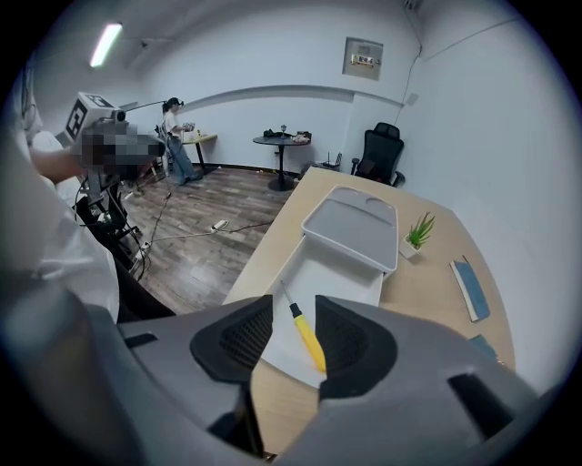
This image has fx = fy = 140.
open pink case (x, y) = no open pink case in view
camera-to-surface at (187, 279) distance = 0.96 m
screwdriver in view = yep
